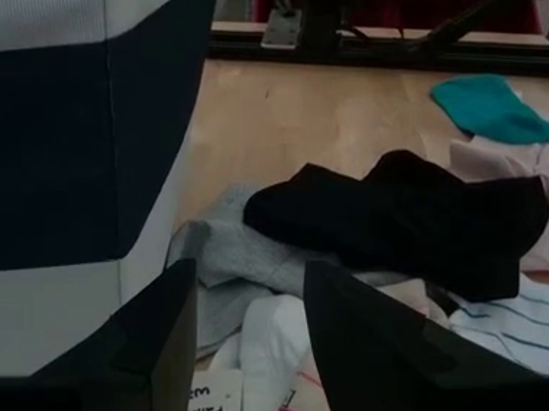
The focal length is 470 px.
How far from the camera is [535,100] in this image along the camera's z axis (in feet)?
1.97

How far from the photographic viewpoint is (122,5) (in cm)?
9.1

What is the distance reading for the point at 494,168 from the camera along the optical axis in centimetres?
43.4

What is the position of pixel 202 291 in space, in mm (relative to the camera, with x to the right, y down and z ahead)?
(-50, 59, 316)

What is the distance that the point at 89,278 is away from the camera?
13.6cm

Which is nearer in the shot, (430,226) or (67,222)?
(67,222)

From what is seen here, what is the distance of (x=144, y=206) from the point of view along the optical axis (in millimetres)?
146

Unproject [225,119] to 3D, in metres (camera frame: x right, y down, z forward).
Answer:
(-0.057, -0.098, 0.532)

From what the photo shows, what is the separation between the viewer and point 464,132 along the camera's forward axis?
1.732ft

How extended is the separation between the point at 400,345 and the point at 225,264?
25.2 cm

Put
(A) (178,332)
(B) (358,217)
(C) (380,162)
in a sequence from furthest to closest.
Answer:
(C) (380,162) > (B) (358,217) > (A) (178,332)

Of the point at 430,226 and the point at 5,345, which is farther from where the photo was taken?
the point at 430,226

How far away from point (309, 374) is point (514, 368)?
7.64 inches

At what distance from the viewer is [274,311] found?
0.28 meters

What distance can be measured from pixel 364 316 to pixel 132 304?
39 mm

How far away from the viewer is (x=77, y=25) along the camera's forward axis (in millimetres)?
88

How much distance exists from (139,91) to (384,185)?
0.29m

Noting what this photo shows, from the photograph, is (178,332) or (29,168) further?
(29,168)

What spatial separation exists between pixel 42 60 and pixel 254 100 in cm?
49.3

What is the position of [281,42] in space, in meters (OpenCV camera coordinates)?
(0.009, -0.235, 0.681)

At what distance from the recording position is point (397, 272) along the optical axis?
32.0 centimetres

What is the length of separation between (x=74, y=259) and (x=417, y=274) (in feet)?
0.79

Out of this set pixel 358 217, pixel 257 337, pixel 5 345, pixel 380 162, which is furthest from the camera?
pixel 380 162
